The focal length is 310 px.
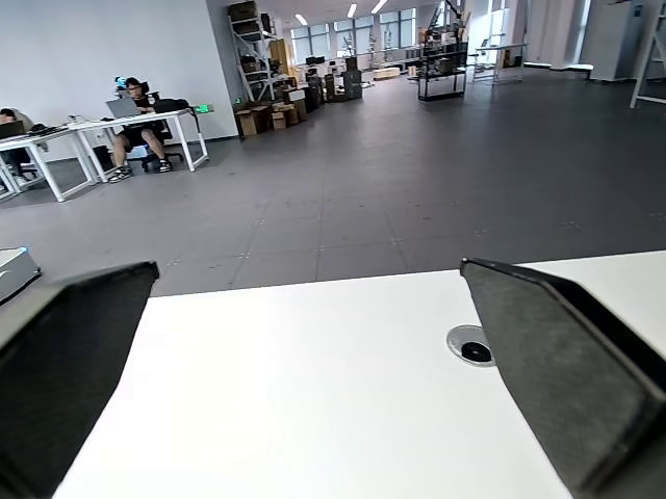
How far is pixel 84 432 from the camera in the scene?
0.07 meters

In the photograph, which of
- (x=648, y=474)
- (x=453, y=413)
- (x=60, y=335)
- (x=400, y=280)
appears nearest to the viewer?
(x=648, y=474)

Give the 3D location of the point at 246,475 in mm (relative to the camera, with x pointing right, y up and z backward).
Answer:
(-81, -188, -281)

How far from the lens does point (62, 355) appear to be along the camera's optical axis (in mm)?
64

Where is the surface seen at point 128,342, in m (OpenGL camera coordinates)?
(-0.058, -0.022, -0.088)

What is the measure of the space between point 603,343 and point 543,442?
1.14 inches

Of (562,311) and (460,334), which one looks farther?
(460,334)

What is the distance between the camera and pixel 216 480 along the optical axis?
28.0cm

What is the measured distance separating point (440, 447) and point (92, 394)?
287mm

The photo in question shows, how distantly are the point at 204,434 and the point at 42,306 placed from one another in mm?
314

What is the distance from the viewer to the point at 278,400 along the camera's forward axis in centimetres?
34.1

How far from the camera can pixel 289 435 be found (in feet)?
1.01

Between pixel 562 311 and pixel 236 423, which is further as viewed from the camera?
pixel 236 423

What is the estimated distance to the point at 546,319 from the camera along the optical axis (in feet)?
0.21

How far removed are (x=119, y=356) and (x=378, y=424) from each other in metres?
0.27

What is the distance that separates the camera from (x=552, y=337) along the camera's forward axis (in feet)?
0.21

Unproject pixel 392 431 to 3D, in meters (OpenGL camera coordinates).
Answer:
(0.053, -0.157, -0.296)

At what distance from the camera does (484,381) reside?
0.33 m

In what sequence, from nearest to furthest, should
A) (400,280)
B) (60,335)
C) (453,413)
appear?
(60,335) → (453,413) → (400,280)

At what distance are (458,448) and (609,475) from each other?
10.60 inches

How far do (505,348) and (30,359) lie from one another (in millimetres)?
101

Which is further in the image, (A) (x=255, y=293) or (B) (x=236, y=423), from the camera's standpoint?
(A) (x=255, y=293)

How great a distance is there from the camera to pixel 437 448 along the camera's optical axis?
0.915 ft
